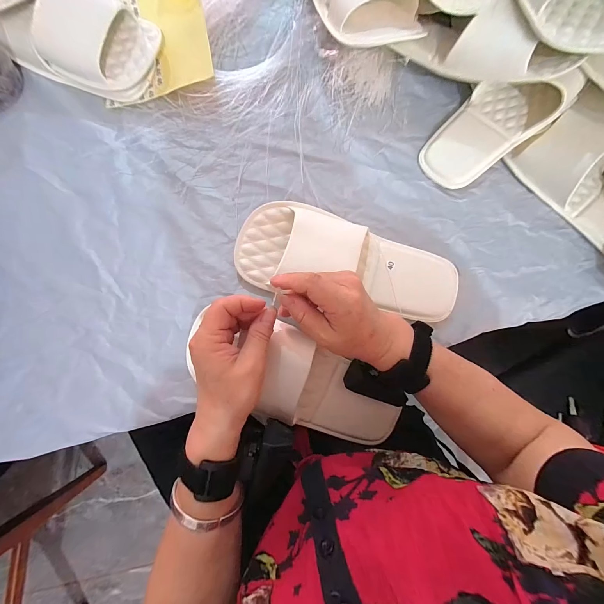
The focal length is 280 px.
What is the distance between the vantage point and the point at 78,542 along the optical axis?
921mm

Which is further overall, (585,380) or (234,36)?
(585,380)

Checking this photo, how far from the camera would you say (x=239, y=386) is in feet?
0.750

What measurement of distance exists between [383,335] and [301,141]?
0.916 ft

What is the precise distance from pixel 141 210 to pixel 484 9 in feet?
1.532

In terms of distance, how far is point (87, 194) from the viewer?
1.201 feet

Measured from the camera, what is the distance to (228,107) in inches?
14.67

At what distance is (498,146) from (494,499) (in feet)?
1.323

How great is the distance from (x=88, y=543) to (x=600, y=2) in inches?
64.31

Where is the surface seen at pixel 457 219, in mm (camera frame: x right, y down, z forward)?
(208, -111, 380)

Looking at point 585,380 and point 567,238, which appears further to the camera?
point 585,380

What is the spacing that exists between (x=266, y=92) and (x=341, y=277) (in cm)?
30.1

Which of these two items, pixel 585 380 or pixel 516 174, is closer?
pixel 516 174

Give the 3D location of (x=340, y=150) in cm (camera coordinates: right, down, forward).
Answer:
(5.3, -20.8, 38.7)

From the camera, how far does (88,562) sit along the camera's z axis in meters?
0.922

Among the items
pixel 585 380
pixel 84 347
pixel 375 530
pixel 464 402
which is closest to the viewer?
pixel 375 530

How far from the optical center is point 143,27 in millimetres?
355

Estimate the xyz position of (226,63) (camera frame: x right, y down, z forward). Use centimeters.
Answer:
(-10.7, -33.7, 40.0)

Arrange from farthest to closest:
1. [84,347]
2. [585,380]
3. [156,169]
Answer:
[585,380] > [156,169] > [84,347]

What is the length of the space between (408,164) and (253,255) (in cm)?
25.1

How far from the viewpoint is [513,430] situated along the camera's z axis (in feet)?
0.828

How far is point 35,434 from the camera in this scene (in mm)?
320

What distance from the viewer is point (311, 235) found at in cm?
31.6
